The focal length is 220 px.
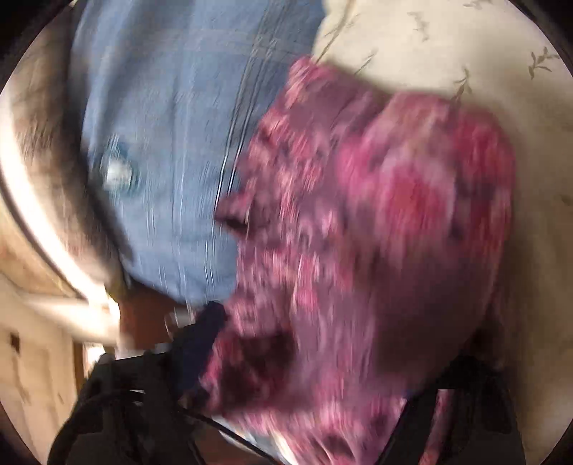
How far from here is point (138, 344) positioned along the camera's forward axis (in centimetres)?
52.7

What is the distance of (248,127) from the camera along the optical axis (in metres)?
0.249

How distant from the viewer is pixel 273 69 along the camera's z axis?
181 mm

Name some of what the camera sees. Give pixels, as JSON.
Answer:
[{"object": "blouse", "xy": [375, 232]}]

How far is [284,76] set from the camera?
188mm

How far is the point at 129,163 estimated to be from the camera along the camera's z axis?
0.286m

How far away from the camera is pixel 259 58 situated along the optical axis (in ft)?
0.560

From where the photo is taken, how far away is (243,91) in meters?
0.206
